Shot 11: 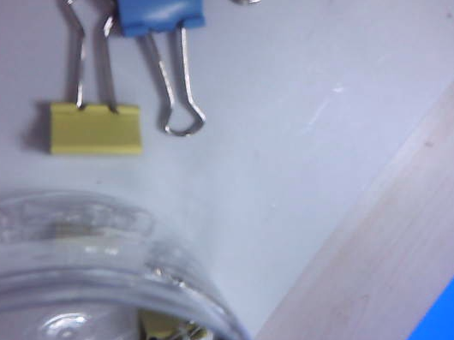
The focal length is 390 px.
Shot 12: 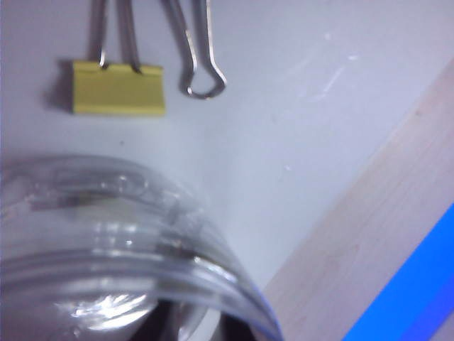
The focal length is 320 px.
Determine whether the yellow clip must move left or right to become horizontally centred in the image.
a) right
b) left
a
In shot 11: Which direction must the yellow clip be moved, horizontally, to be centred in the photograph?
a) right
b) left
a
